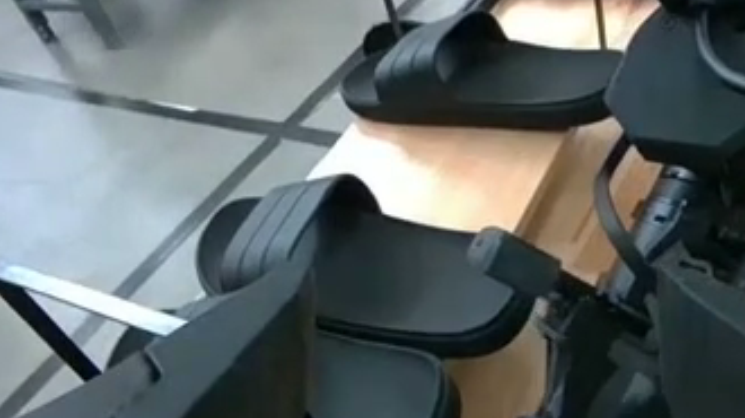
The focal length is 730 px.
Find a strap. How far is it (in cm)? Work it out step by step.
Pixel: (278, 227)
Endpoints: (222, 258), (360, 181)
Apparent size = √((360 − 222)² + (258 − 181)²) = 158 px
Physical size ≈ 10.2 cm
Distance from the camera = focal length × physical size / apparent size = 730 × 10.2 / 158 = 47.1 cm
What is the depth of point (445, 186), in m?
0.557
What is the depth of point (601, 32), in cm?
69.9
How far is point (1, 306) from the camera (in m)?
2.187
